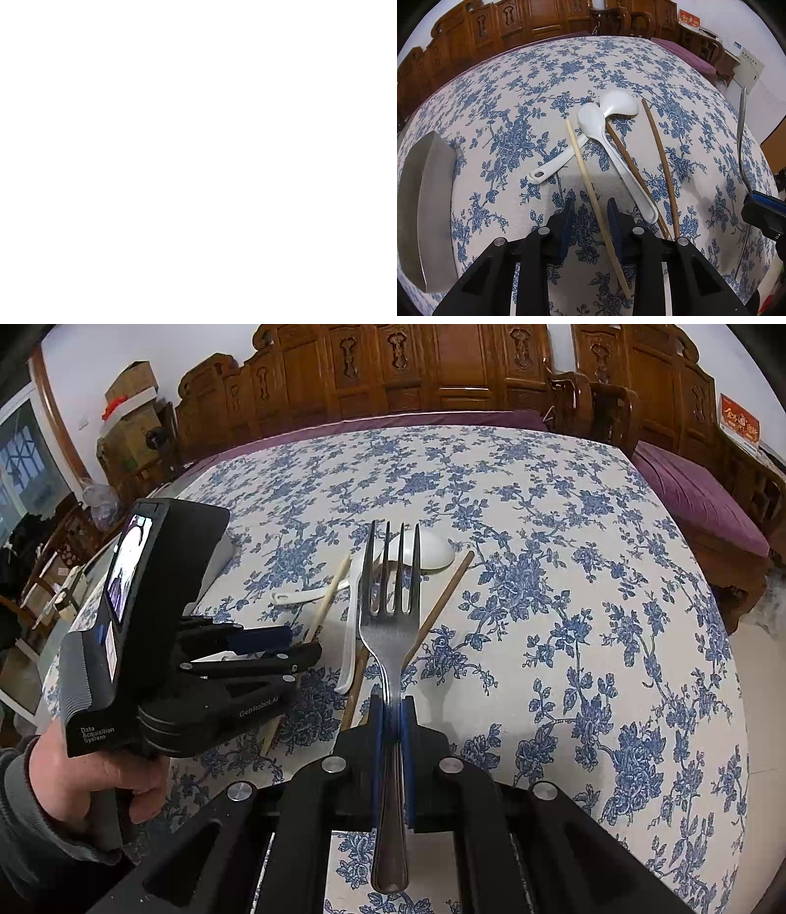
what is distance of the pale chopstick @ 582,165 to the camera 0.145m
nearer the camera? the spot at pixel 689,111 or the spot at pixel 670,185 the spot at pixel 670,185
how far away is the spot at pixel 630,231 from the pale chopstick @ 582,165 0.084m
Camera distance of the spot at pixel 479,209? 0.123m
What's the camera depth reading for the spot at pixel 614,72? 0.238m
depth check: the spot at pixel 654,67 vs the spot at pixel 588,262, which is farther the spot at pixel 654,67
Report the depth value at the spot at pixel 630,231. 0.076m
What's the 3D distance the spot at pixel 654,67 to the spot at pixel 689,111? 0.150m
